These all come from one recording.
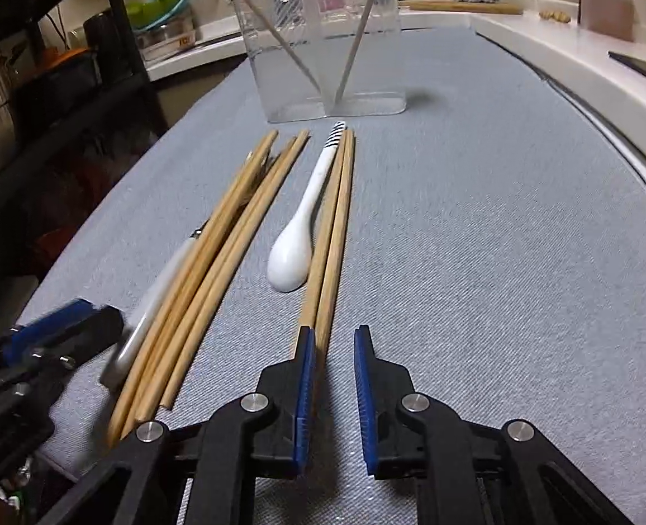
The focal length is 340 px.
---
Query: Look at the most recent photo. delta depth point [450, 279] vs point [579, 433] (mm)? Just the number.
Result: 64
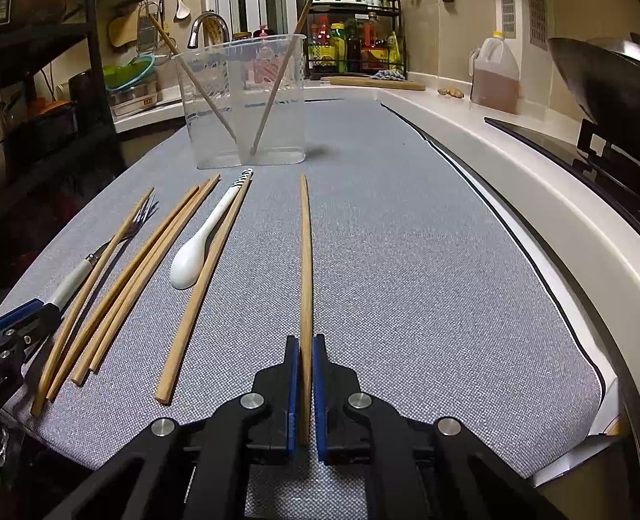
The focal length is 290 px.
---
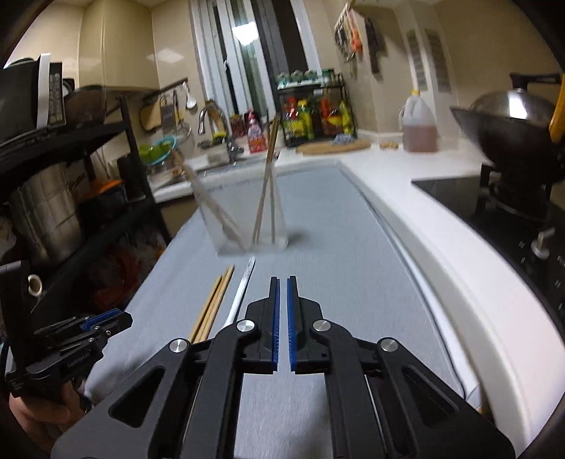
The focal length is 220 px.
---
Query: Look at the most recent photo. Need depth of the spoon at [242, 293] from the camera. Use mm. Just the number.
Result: 300
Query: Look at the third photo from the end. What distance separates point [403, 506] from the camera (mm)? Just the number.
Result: 87
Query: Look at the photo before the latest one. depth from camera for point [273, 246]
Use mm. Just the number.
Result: 195
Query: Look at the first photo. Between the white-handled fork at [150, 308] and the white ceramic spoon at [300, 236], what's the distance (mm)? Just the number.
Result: 87
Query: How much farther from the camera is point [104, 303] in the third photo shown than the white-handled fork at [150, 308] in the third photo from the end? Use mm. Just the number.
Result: 384
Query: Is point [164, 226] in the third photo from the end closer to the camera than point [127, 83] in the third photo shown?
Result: yes
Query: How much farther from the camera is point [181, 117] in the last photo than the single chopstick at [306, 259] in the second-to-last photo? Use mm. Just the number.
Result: 1019
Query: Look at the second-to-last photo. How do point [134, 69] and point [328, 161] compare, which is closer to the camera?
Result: point [328, 161]
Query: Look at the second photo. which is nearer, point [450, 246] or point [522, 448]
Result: point [522, 448]
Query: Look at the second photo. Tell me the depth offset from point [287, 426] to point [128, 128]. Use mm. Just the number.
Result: 621
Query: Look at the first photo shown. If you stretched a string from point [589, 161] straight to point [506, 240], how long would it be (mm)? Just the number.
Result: 128
